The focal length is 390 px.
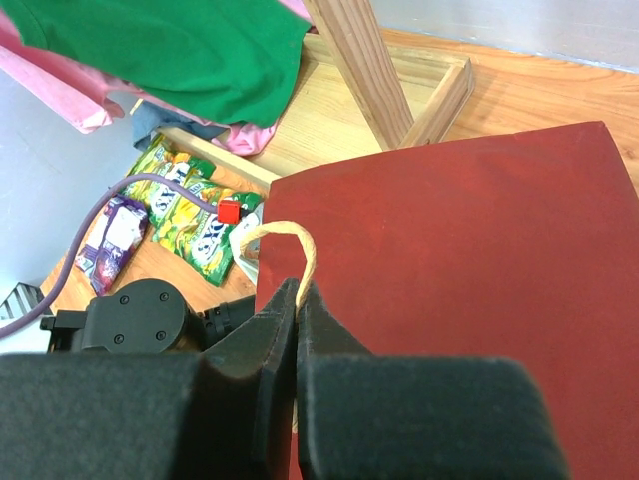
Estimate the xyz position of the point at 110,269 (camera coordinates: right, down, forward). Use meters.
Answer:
(-0.336, 0.052, 0.629)

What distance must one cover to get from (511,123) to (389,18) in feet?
0.848

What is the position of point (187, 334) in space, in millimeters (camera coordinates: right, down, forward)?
(-87, 65, 261)

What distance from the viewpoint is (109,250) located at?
2.107 ft

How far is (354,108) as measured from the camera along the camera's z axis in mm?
550

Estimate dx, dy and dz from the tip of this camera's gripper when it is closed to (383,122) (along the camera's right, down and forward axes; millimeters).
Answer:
(75, -137, 247)

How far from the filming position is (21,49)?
1.482 ft

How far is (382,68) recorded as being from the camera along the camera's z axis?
35.7 centimetres

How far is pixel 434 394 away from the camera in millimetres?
31

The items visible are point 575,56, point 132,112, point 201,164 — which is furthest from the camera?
point 132,112

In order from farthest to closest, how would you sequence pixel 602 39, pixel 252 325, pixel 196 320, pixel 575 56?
pixel 575 56, pixel 602 39, pixel 196 320, pixel 252 325

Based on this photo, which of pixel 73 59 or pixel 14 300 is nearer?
pixel 73 59

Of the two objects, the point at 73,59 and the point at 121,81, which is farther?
the point at 121,81

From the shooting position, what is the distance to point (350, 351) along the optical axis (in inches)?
3.17

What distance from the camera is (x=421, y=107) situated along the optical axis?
49.9 centimetres

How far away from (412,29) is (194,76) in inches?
12.81

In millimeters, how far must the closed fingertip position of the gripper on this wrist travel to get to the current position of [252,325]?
53

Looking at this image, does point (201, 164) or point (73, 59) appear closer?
point (73, 59)

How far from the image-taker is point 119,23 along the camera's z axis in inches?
20.02

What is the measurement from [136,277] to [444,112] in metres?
0.520

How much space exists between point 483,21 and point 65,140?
0.715 metres

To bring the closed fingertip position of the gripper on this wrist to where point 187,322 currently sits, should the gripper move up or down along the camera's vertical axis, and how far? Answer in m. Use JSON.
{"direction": "down", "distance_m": 0.038}

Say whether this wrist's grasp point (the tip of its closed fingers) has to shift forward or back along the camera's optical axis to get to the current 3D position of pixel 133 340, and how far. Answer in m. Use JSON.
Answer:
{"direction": "forward", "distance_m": 0.102}

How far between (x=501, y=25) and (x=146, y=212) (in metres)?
0.576

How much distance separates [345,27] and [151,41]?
36.0cm

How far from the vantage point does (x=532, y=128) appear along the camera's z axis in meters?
0.428

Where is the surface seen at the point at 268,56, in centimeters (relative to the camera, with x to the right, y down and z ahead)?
(-7.5, -28.0, 59.9)
